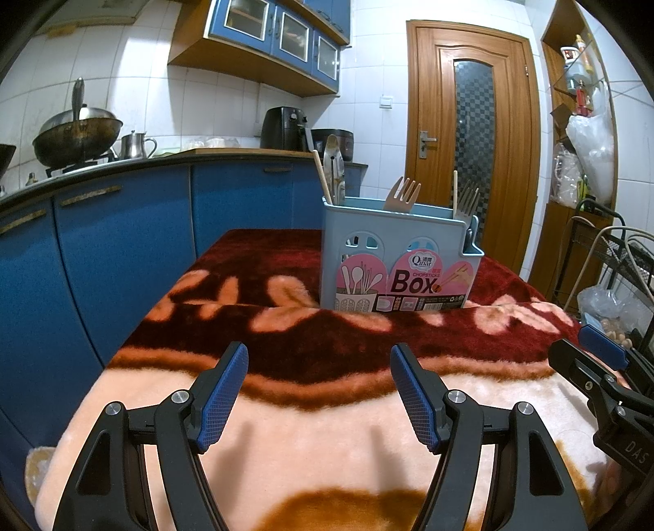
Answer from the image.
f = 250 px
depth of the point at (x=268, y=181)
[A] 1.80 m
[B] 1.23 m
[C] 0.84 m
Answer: C
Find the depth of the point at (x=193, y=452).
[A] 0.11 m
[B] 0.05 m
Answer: B
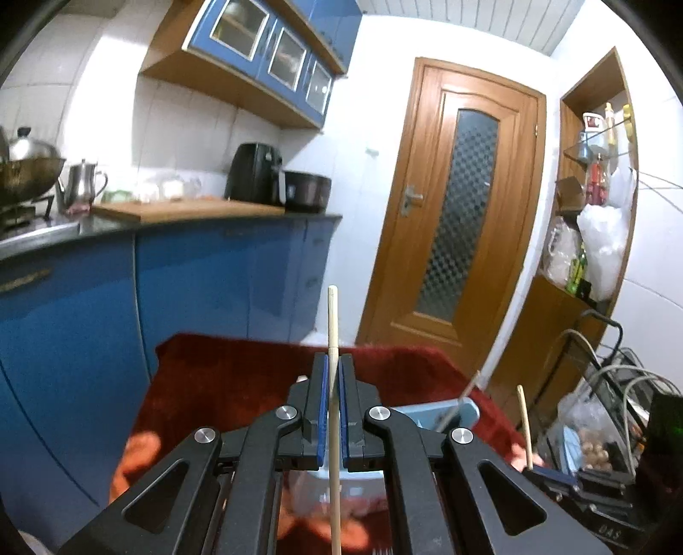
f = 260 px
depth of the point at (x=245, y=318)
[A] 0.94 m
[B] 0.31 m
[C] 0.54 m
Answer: A
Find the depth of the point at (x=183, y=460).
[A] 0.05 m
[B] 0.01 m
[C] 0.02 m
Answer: A
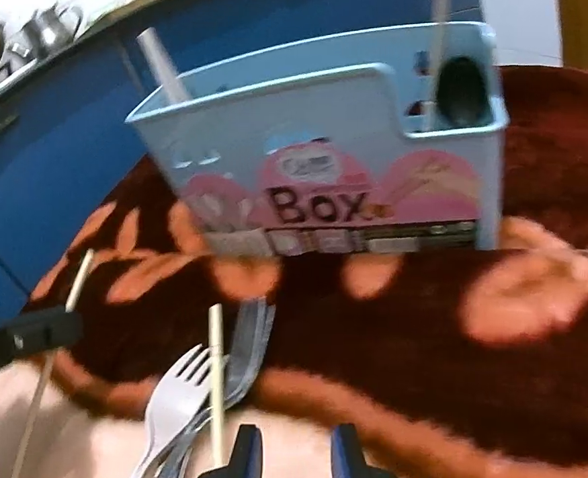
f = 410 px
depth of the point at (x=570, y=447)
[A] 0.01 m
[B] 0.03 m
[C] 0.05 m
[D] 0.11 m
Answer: D
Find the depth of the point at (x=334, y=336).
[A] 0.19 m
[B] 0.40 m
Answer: A
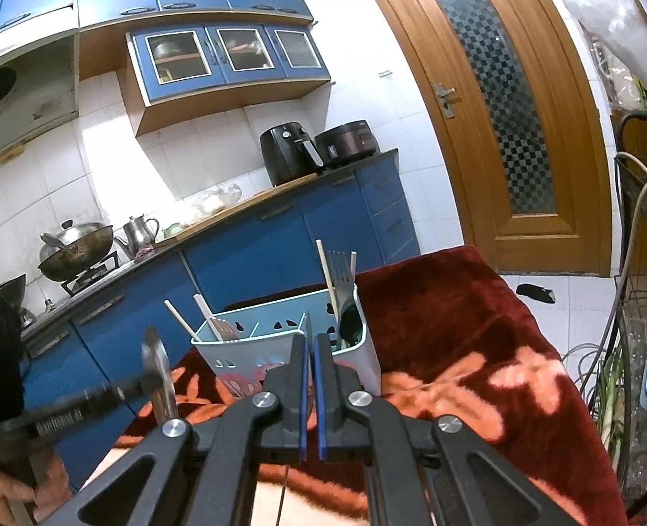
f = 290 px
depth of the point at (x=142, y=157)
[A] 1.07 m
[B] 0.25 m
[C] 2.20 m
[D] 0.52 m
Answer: A
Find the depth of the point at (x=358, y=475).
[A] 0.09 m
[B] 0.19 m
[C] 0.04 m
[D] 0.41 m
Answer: B
